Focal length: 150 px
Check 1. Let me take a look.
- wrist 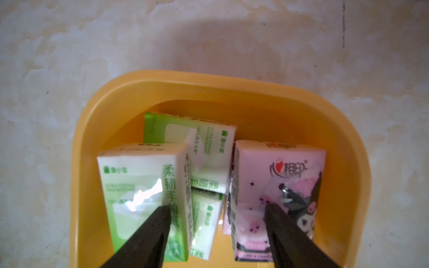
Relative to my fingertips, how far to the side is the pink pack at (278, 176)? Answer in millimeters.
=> Right 35 mm.
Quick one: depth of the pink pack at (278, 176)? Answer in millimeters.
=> Approx. 85 mm.
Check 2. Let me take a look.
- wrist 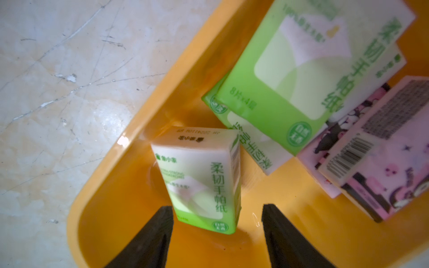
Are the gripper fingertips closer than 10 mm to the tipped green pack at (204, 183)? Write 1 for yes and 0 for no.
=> 0
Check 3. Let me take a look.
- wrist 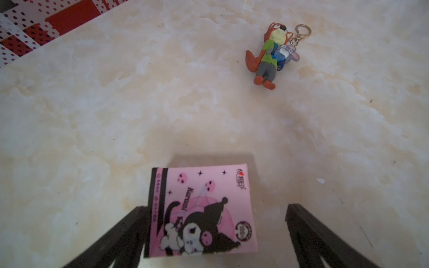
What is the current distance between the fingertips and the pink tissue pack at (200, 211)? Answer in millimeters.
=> Approx. 12 mm.
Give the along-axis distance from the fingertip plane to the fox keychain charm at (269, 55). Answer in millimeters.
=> Approx. 113 mm.
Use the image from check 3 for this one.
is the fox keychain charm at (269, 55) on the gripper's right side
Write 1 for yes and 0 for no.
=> 1
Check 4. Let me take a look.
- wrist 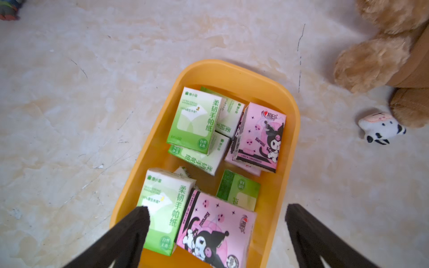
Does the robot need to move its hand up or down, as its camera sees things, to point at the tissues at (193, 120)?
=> Up.
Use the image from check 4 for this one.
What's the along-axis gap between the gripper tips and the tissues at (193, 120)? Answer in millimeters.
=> Approx. 116 mm.
